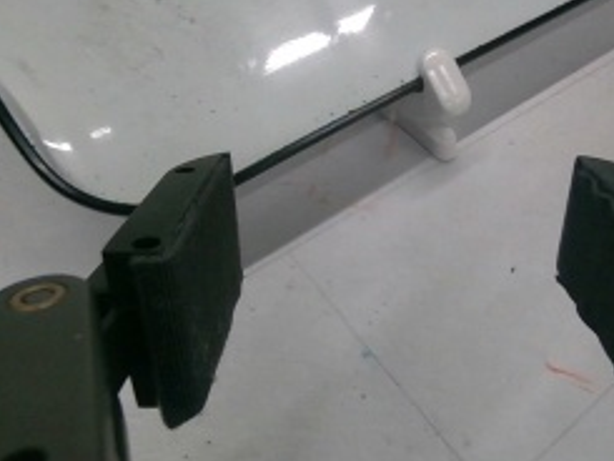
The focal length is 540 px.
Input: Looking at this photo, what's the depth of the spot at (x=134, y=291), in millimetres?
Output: About 79 mm from the camera.
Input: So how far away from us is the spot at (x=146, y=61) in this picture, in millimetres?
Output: The camera is 146 mm from the spot at (x=146, y=61).
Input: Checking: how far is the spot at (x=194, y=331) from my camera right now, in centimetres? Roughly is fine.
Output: Its depth is about 8 cm.
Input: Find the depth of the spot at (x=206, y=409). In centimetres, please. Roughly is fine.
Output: The depth is 14 cm.
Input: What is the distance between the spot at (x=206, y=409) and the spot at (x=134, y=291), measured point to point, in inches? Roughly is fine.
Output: The distance is about 3 in.
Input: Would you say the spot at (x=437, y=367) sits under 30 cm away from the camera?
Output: yes
